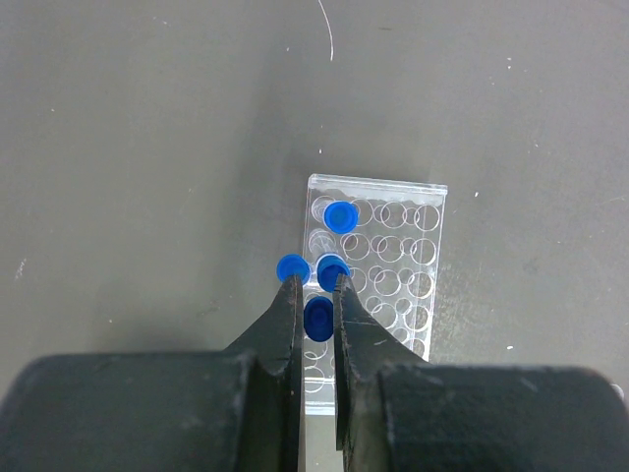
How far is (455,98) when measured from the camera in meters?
0.244

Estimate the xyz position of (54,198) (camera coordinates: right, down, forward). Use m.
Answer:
(-0.157, -0.023, 0.225)

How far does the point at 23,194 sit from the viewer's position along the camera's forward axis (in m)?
0.223

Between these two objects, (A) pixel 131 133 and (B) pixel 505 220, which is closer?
(A) pixel 131 133

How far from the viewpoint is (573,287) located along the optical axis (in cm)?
26.0

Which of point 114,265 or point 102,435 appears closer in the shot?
point 102,435

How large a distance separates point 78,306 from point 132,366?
0.237 m

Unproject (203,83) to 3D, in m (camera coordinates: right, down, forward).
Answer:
(-0.069, -0.092, 0.229)

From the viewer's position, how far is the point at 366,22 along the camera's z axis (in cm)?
23.5

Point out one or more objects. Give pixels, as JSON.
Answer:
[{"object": "clear tube rack", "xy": [378, 285]}]

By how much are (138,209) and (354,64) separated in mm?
159

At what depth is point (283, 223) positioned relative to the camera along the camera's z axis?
239 mm

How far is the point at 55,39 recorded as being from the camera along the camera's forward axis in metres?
0.219

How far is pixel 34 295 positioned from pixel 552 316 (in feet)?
1.091

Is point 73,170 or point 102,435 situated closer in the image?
point 102,435

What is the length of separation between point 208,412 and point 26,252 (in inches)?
10.04

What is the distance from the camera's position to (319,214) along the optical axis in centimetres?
23.9

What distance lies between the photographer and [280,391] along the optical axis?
4.6 centimetres
